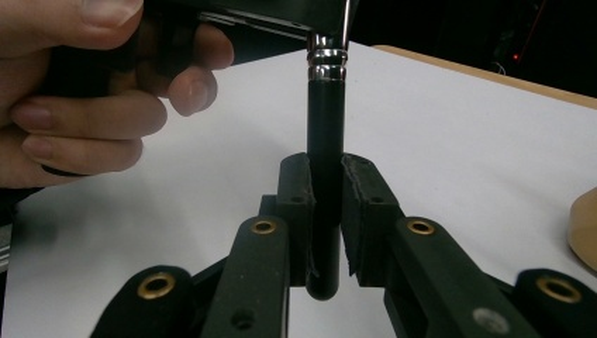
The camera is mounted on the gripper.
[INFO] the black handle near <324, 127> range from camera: 8.4 cm
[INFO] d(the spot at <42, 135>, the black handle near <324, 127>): 12.0 cm
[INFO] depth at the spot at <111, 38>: 9.1 cm
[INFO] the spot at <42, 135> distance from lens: 12.6 cm
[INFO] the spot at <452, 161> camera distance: 24.9 cm
